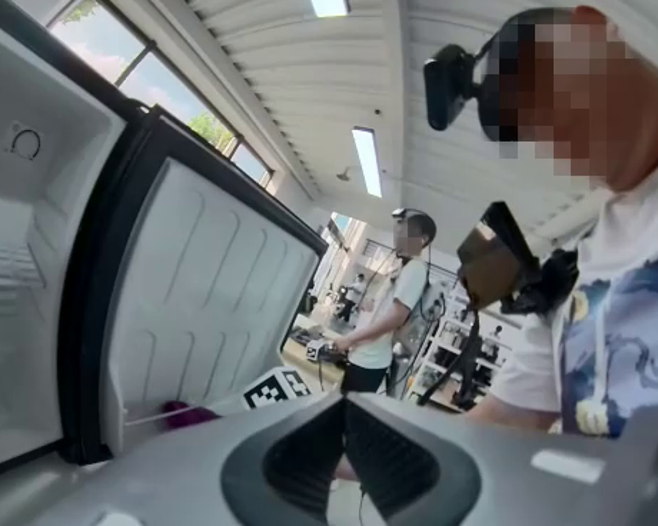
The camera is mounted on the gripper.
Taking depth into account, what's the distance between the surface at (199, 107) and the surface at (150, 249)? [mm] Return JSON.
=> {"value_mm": 2964}
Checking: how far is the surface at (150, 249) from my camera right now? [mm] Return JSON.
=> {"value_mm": 174}
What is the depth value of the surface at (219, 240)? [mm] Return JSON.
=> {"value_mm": 247}
